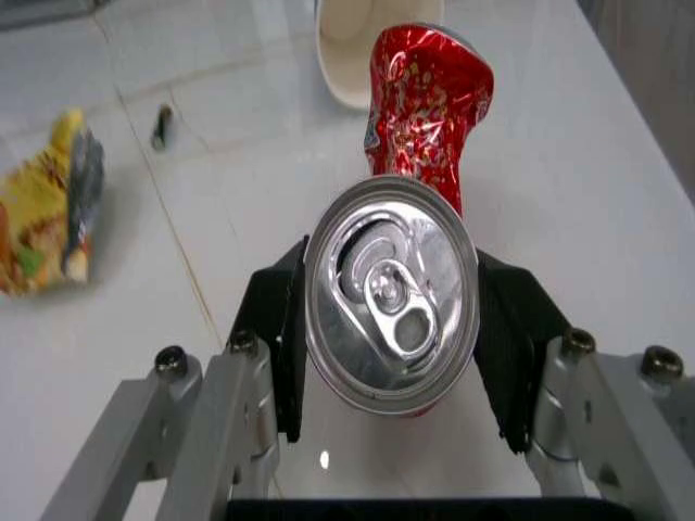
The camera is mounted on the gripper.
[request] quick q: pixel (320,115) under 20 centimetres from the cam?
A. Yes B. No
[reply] B.
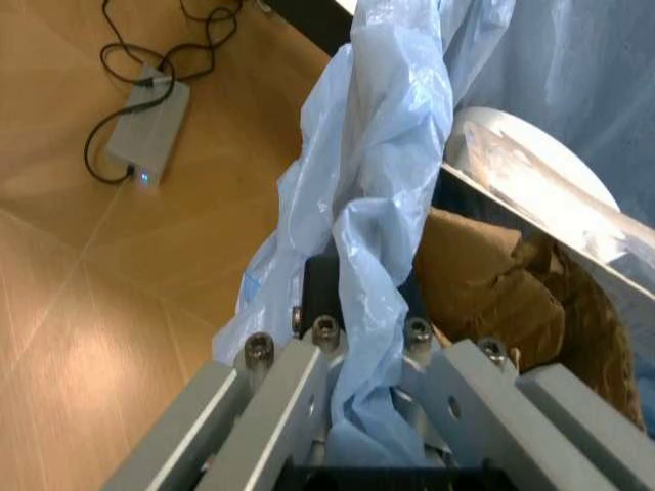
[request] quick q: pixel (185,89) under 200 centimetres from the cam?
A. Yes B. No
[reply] A.
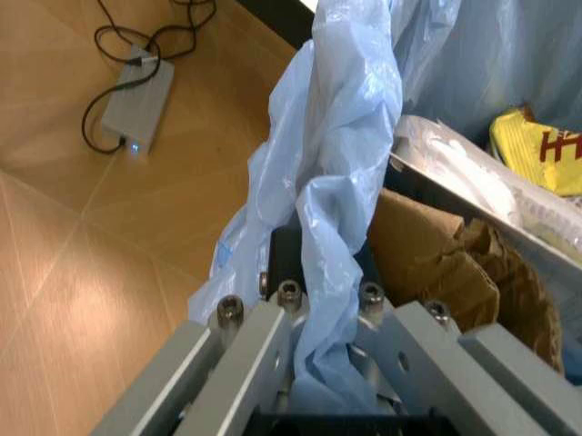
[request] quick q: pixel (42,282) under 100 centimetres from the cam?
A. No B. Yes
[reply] B.
